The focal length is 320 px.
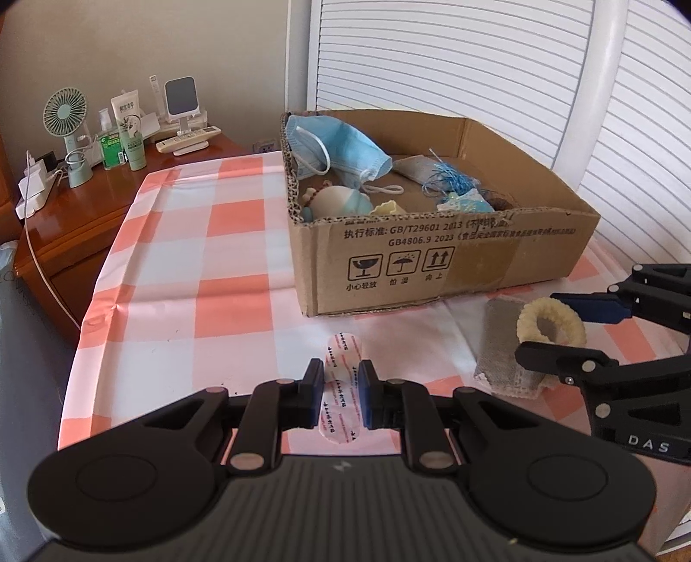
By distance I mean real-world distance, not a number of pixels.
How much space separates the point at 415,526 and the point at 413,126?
425mm

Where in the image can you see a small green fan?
[69,129]

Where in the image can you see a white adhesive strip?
[341,380]

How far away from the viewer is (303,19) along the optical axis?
0.687 m

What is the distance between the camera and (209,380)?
0.599ft

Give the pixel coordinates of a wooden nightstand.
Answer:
(86, 203)

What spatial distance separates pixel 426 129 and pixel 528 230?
0.825ft

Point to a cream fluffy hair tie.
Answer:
(550,322)

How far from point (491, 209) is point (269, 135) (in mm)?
881

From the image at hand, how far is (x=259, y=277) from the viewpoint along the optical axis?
245 mm

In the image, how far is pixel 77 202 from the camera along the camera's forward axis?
42.6cm

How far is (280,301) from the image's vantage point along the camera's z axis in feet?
0.751

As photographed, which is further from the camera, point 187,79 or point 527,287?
point 187,79

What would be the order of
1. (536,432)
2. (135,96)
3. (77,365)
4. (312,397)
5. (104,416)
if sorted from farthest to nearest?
(135,96), (77,365), (104,416), (312,397), (536,432)

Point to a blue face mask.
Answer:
[341, 145]

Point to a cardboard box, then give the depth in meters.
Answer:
[432, 263], 0.202 meters

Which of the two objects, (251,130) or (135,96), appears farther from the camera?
(251,130)

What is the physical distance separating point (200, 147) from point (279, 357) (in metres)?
0.543

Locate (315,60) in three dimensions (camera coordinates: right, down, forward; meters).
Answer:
(-0.075, -0.676, 0.771)

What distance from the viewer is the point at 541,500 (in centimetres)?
4.2

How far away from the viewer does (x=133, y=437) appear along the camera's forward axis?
0.193ft

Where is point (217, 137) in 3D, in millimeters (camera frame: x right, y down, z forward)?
(-267, -331, 605)

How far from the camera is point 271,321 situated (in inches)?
8.55
